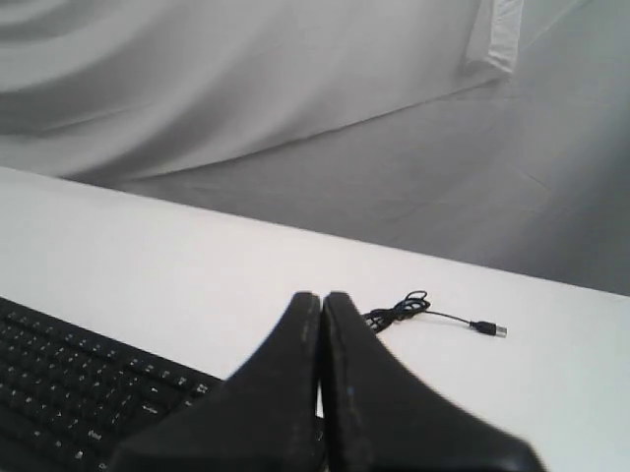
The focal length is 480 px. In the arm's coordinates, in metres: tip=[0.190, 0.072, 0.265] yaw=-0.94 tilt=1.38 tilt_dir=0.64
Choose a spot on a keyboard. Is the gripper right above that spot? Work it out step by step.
Keyboard: at (80, 390)
Spot straight below the gripper: below the image
Error right in the image ≈ -0.204 m
Error up in the image ≈ 0.209 m
Image right, in the arm's axes = (cos(yaw), sin(yaw)) = (cos(-0.94), sin(-0.94)) = (0.590, -0.808)
Image up, in the arm's axes = (-sin(yaw), cos(yaw)) = (0.808, 0.590)
Move = error right * image right + error up * image up = -0.204 * (0.590, -0.808) + 0.209 * (0.808, 0.590) = (0.049, 0.288) m
Goal = tip + move = (0.190, 0.072) + (0.049, 0.288) = (0.239, 0.360) m
Distance to move = sqrt(0.049^2 + 0.288^2) = 0.292 m
Lined up (within 0.02 m)? 0.292 >= 0.02, so no
